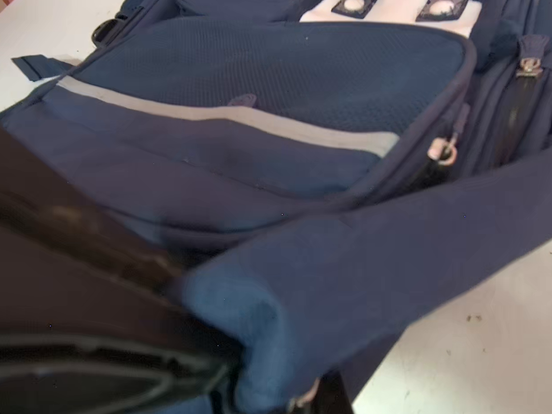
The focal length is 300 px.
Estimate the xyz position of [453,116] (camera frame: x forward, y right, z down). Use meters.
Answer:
(0.094, 0.060, -0.029)

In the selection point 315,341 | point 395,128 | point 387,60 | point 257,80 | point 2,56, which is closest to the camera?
point 315,341

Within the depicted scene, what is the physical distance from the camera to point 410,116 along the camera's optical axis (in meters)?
0.091

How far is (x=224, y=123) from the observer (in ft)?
0.399

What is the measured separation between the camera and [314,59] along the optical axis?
0.128m

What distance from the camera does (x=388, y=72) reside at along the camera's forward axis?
10.8cm

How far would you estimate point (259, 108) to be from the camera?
12.1cm

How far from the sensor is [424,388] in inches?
6.59

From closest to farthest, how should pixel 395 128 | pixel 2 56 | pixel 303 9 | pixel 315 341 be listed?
pixel 315 341, pixel 395 128, pixel 303 9, pixel 2 56

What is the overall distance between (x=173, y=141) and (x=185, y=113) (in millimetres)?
17

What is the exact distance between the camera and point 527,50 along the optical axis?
12.2 cm

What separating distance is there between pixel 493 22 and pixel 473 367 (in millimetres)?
174

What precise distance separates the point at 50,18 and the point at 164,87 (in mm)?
363

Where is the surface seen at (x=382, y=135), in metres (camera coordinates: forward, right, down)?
(0.091, 0.034, -0.021)

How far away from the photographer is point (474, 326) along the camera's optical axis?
0.169 meters

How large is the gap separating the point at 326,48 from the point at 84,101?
0.516 ft

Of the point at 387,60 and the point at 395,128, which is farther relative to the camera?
the point at 387,60

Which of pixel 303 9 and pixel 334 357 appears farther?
pixel 303 9

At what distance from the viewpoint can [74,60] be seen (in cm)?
33.6

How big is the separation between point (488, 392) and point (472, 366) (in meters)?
0.013

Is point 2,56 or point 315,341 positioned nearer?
point 315,341

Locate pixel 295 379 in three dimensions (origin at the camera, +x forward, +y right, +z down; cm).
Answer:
(6.3, 0.4, 3.3)
